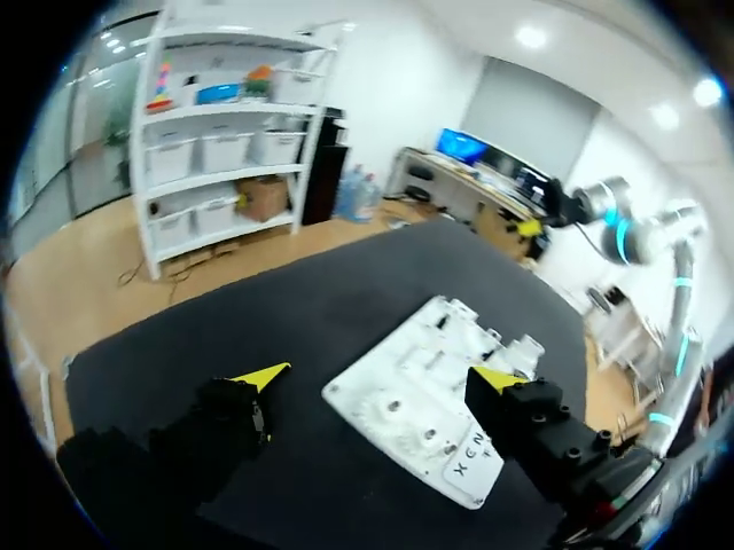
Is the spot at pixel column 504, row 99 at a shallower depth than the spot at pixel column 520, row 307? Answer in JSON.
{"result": false}

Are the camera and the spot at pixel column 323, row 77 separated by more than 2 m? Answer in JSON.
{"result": false}

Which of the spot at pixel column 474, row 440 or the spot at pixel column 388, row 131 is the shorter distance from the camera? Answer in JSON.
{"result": "spot at pixel column 474, row 440"}

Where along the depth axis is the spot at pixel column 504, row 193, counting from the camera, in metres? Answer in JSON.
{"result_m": 2.27}

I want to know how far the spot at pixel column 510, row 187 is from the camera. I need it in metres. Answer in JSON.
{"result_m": 2.47}

